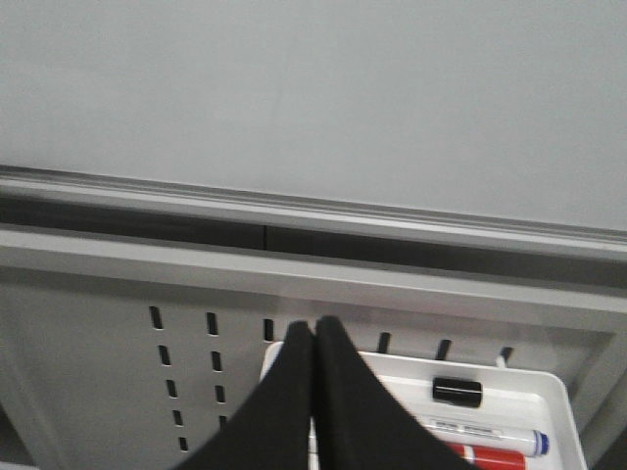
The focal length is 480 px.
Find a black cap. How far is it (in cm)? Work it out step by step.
Pixel: (460, 392)
Edge pixels: (432, 387), (481, 395)
Size in the image = sqrt((481 - 432)**2 + (395 - 387)**2) = 50 px
True size ~ 3.2 cm
Depth = focal length * true size / size in the image = 480 * 3.2 / 50 = 30.7 cm
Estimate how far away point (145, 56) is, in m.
0.220
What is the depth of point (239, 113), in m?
0.232
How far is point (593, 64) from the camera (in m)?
0.202
